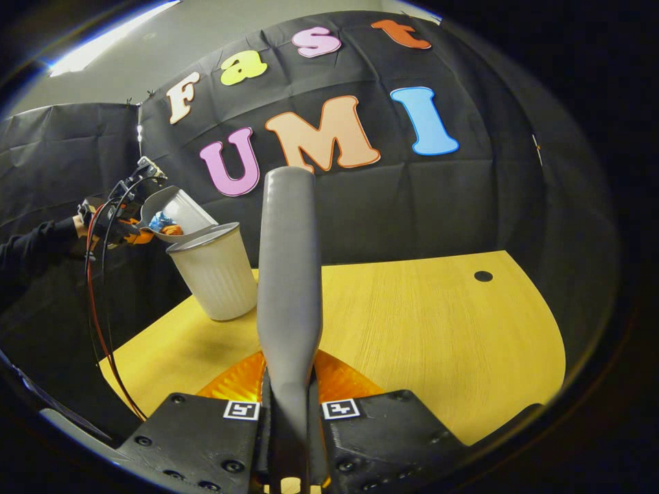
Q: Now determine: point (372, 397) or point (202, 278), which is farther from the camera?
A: point (202, 278)
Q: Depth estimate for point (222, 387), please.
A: 2.7 inches
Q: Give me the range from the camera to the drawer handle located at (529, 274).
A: not visible
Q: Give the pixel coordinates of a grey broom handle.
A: (289, 274)
